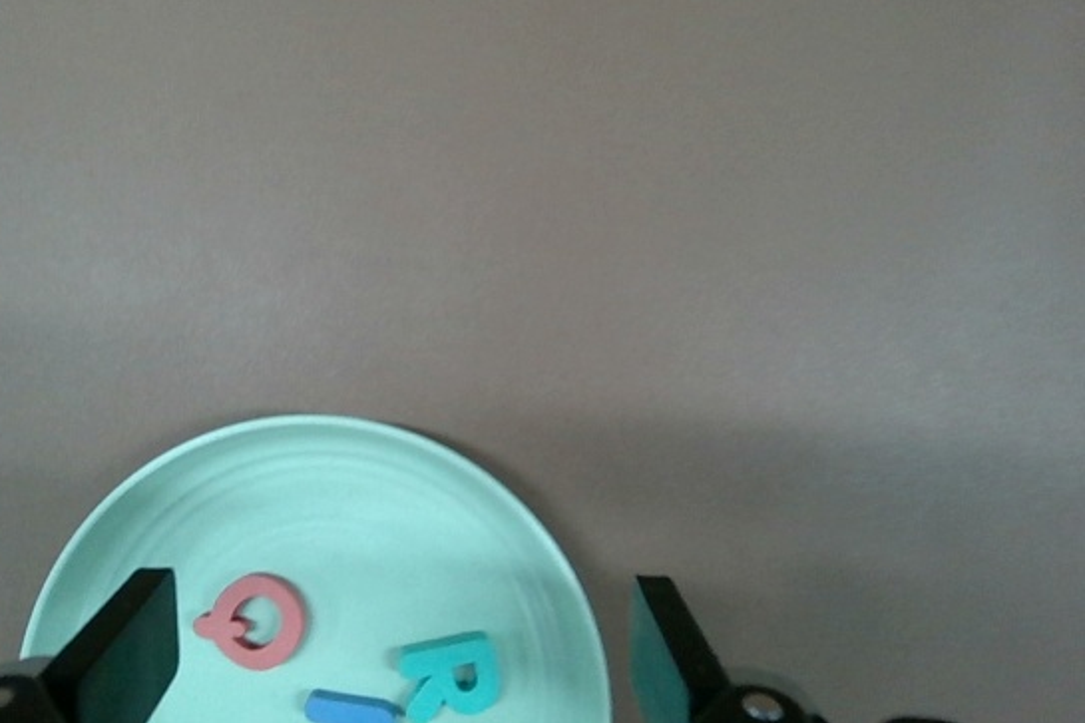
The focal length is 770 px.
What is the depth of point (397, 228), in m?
0.292
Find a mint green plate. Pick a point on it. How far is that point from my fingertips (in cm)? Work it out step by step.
Where the fingertips would meet: at (405, 613), depth ≈ 16.4 cm
Mint green plate: at (405, 546), depth ≈ 27.9 cm
Forward = object depth - fingertip depth = 27.9 - 16.4 = 11.5 cm
Right of the fingertips ≈ -0.7 cm
Down from the fingertips ≈ 1.9 cm
Distance = √(forward² + right² + down²) = √(11.5² + (-0.7)² + 1.9²) = 11.7 cm
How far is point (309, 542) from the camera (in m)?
0.280
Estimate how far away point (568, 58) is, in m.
0.294
